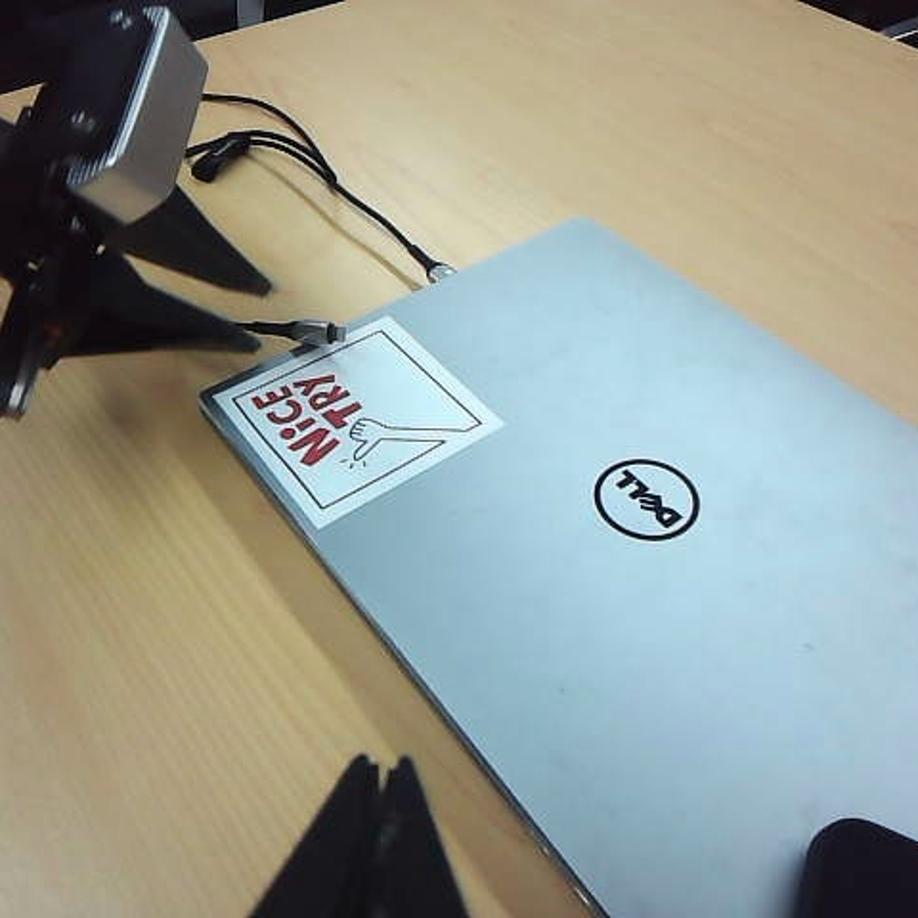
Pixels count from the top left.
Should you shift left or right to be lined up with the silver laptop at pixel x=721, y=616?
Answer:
right
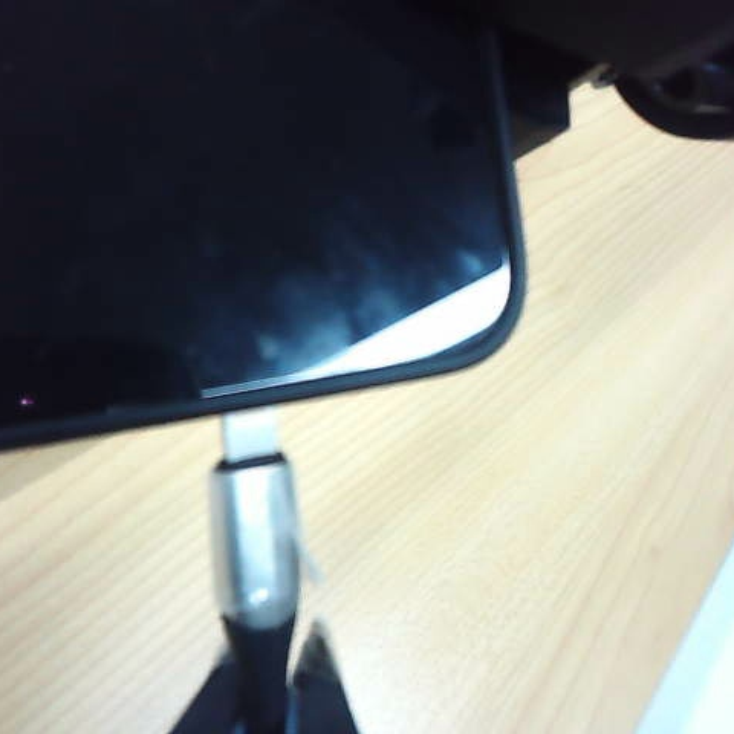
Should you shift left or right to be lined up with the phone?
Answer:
left
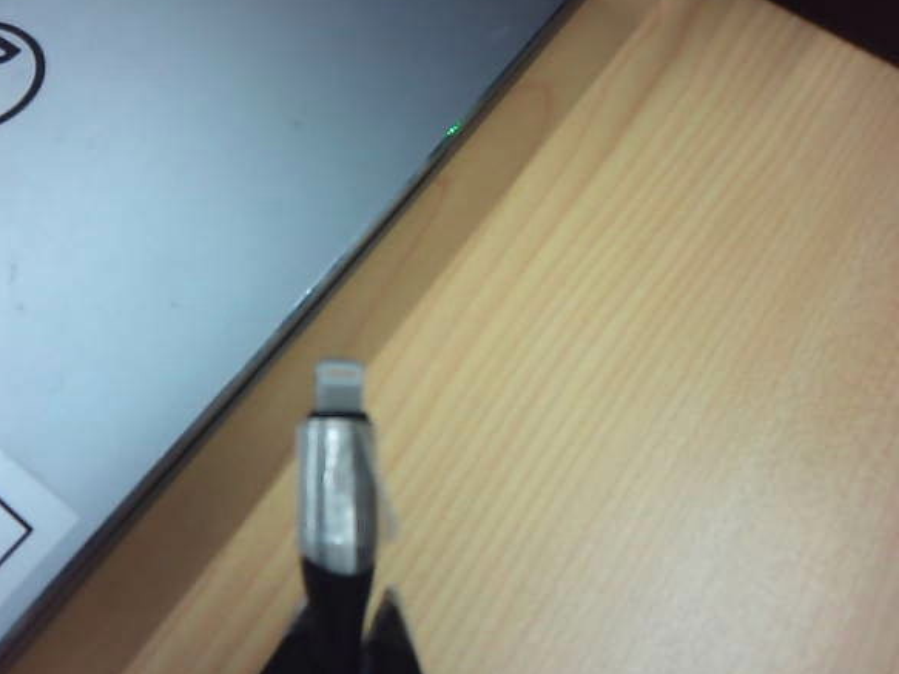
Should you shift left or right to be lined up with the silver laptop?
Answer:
left
